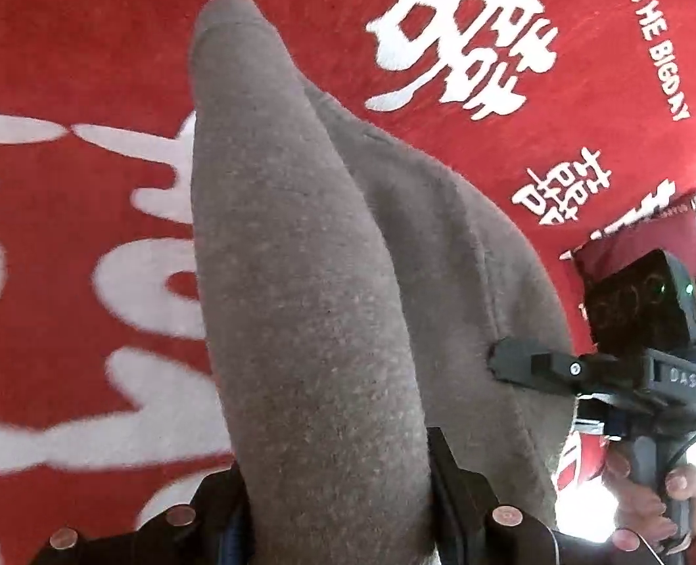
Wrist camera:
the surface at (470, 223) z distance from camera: 19.9cm
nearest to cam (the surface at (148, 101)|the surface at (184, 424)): The surface at (184, 424)
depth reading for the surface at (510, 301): 19.3cm
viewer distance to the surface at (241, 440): 9.0cm
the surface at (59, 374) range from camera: 16.1cm
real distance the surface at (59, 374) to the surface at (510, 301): 23.0cm
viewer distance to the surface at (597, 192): 56.0cm
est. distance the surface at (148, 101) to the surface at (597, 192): 62.6cm
